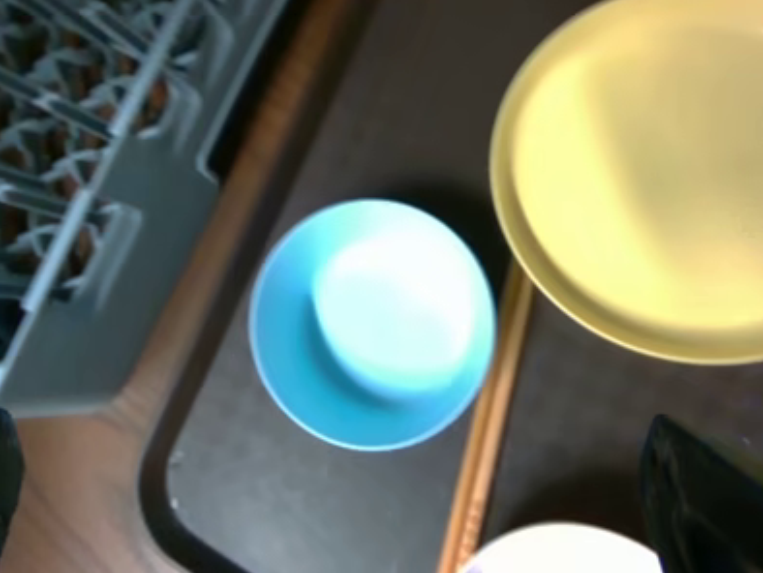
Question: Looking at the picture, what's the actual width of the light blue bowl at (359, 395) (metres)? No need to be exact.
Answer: 0.12 m

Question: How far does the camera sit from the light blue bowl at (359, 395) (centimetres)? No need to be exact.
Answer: 34 cm

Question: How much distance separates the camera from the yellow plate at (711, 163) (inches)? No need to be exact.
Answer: 12 in

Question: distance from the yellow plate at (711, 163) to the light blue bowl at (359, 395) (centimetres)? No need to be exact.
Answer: 21 cm

